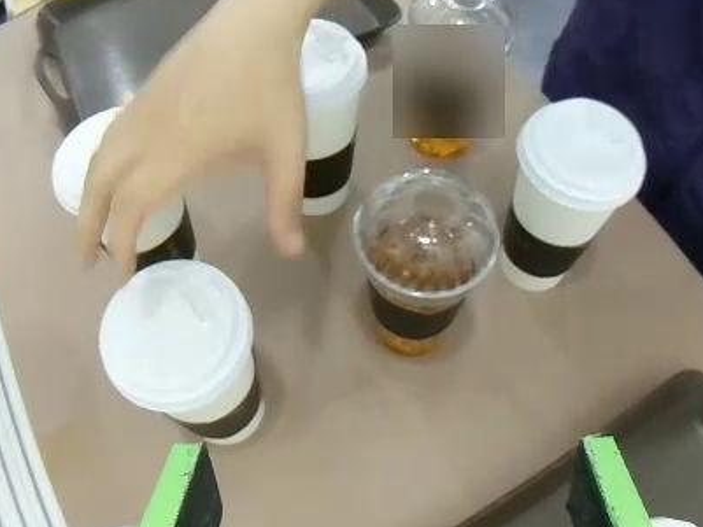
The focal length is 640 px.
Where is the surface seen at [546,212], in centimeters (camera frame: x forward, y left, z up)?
(42.5, -13.4, 3.6)

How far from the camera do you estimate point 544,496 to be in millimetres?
445

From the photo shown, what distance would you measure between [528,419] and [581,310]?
112 mm

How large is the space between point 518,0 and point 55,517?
79.78 inches

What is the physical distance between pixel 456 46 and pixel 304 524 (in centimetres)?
38.2

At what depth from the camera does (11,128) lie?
2.097 ft

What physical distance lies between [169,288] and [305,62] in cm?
19.1

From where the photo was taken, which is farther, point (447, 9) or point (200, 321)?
point (447, 9)

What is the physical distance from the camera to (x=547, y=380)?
1.623 feet

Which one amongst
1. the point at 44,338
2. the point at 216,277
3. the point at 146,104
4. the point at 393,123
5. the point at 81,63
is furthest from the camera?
the point at 81,63

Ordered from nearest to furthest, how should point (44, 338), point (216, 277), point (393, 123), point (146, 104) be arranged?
point (146, 104) < point (216, 277) < point (44, 338) < point (393, 123)

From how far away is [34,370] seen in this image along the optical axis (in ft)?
1.657

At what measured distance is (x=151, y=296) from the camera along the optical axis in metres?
0.352

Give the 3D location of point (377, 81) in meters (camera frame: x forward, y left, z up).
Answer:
(0.654, -0.026, 0.193)

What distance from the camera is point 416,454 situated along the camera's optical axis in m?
0.469

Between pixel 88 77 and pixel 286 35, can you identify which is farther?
pixel 88 77

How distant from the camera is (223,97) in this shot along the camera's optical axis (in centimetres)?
32.6

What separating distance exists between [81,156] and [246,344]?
0.595ft

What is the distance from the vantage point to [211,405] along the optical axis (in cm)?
34.8

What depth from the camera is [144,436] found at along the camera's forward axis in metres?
0.478

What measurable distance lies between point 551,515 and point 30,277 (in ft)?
1.640

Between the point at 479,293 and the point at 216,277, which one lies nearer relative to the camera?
the point at 216,277

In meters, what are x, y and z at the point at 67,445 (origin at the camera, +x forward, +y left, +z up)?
(0.473, 0.236, -0.147)
